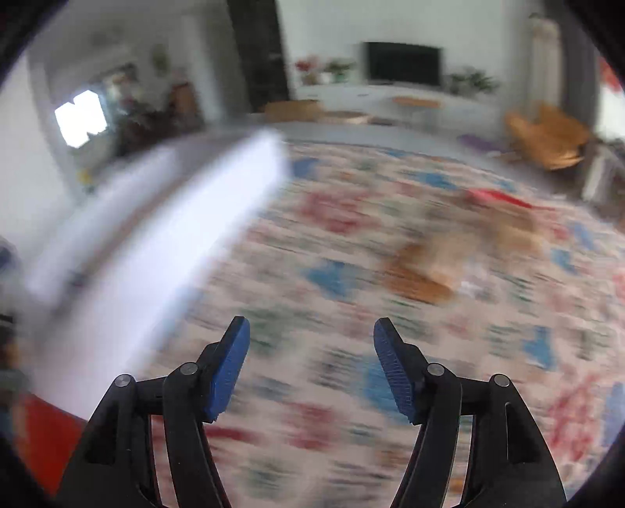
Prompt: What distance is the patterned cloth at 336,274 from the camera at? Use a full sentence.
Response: From the viewpoint of this photo, the patterned cloth at 336,274 is 26.5 centimetres away.

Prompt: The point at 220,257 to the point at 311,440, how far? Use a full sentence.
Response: The point at 220,257 and the point at 311,440 are 24.7 centimetres apart.

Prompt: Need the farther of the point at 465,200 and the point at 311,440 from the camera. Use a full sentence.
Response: Comparing how far the point at 465,200 and the point at 311,440 are from the camera, the farther is the point at 465,200.

